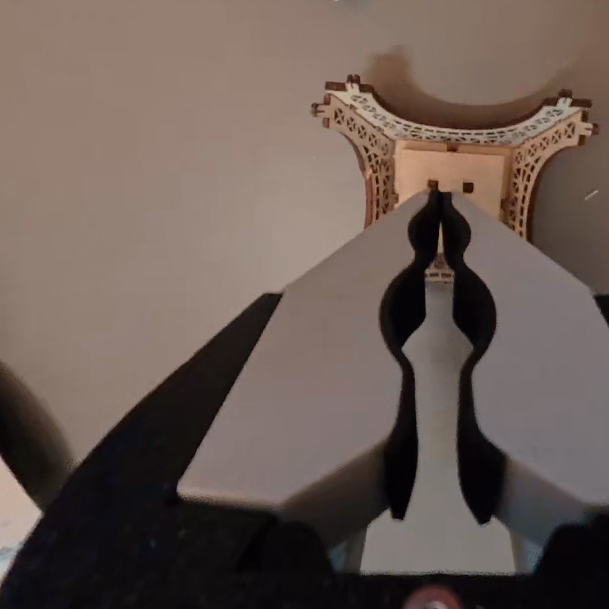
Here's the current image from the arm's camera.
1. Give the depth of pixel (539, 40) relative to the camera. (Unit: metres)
I'd estimate 0.146 m.
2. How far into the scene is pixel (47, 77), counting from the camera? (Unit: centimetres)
Depth: 19.6 cm.
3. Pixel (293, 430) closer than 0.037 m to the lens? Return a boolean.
False
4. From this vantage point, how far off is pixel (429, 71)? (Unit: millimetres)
Roughly 159 mm.
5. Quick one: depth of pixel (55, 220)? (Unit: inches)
Close to 8.5 in.
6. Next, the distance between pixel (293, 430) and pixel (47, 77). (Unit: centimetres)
It comes to 17.0 cm.
